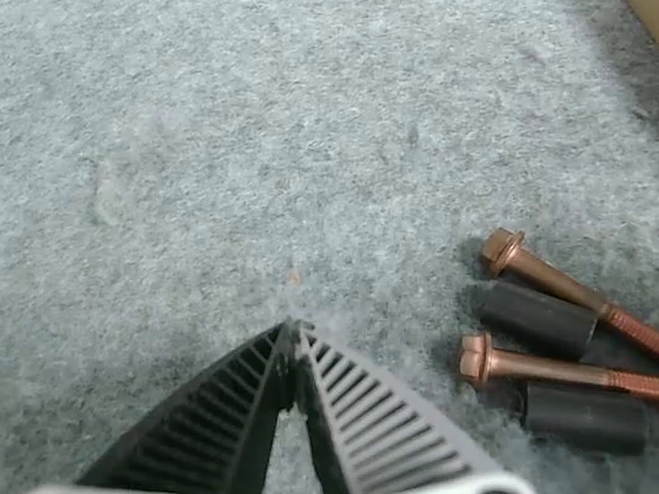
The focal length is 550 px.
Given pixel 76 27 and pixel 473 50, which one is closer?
pixel 473 50

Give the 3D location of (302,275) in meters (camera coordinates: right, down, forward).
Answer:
(-0.011, 0.011, 0.217)

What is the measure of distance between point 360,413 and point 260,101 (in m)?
0.210

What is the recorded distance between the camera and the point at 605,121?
243 millimetres

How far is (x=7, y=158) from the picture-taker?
27.7 centimetres

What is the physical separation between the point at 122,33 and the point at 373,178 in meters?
0.190

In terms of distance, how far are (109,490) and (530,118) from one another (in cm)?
22.9

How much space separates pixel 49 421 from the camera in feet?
0.641

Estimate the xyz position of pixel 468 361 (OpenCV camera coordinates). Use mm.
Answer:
(44, 37, 177)

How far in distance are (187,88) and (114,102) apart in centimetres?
3.9

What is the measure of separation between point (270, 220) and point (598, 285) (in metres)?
0.129

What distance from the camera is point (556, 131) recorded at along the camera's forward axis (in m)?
0.243

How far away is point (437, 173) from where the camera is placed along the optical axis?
0.779 ft

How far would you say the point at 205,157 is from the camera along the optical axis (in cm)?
26.0

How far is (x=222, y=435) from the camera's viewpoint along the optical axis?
95 millimetres

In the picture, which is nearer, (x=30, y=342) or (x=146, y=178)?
(x=30, y=342)

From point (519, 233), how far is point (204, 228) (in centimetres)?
12.7

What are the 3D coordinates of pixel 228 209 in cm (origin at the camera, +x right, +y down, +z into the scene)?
(-4.4, -1.7, 24.1)

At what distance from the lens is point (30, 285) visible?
231 mm

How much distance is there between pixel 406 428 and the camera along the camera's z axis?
0.094 m

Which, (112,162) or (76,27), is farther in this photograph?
(76,27)

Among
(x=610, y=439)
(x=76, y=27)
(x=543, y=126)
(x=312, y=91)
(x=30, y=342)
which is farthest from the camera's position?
(x=76, y=27)

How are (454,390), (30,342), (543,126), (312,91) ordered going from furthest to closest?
(312,91) > (543,126) > (30,342) > (454,390)
